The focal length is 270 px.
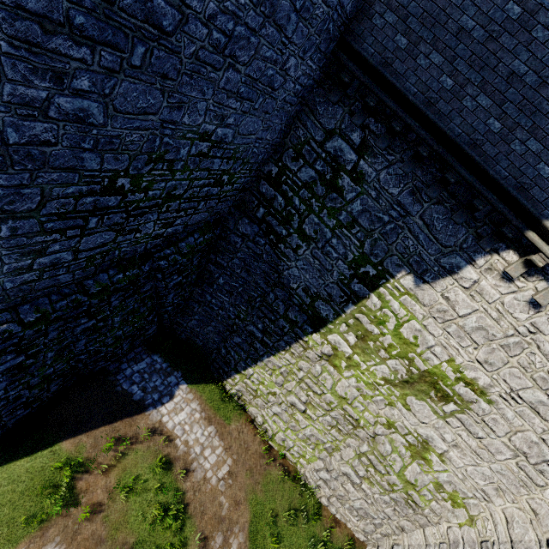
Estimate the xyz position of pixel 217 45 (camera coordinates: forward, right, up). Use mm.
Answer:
(4949, -1029, 4137)

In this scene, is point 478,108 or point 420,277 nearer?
point 478,108

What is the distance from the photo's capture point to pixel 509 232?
6992 millimetres

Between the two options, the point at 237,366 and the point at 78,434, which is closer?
the point at 78,434

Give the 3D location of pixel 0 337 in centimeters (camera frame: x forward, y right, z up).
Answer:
(636, -635, -146)

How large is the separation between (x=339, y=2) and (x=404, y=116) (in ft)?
9.79

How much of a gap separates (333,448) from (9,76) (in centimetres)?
1467

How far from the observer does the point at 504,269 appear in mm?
7469

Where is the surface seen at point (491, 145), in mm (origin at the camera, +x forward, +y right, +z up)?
(6527, 5171, 3070)

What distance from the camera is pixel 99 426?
32.2 ft

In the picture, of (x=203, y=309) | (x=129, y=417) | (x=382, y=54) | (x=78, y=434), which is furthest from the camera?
(x=203, y=309)

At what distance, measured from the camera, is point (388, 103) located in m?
7.30

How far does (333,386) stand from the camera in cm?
1149

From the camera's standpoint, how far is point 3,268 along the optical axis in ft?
17.8

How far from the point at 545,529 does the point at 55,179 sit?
53.7ft

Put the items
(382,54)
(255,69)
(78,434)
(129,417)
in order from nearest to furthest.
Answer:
(255,69), (382,54), (78,434), (129,417)

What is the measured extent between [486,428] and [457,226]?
6.97 meters

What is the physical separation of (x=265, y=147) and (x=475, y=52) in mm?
5701

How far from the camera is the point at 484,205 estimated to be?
23.2 ft

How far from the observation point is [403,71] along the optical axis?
6875 millimetres

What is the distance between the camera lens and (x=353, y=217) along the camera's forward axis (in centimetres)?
911

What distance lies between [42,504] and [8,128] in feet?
34.7

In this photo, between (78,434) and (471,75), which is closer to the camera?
(471,75)
